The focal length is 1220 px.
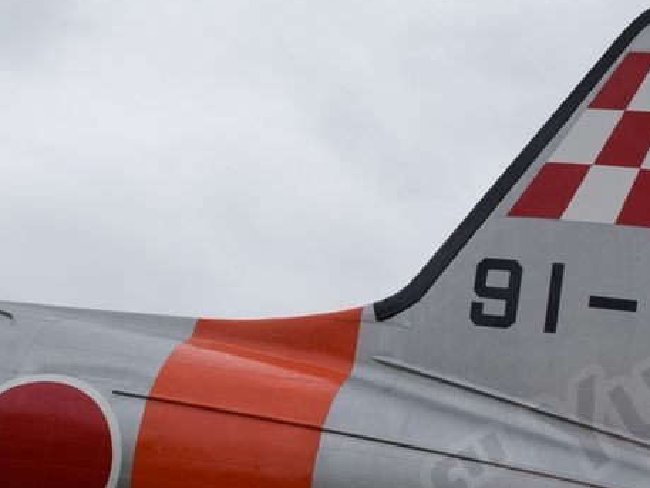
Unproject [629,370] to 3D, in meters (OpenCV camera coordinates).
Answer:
(2.09, 0.87, 8.23)

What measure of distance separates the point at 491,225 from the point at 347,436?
1.87m

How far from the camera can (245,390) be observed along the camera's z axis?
336 inches

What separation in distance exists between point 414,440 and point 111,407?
212cm

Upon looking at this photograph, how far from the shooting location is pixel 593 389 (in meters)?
8.24

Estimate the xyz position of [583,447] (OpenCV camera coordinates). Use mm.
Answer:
(1744, 1368, 8054)

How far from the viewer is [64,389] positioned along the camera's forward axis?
8.61m

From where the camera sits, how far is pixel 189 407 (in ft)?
27.7

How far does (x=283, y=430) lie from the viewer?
27.1 ft

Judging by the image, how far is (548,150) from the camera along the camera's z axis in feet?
28.8

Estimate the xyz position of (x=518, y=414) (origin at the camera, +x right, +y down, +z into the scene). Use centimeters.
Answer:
(134, 118, 831)

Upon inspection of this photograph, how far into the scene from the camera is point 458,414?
330 inches

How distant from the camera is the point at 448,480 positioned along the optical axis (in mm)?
7955

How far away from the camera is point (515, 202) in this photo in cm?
876
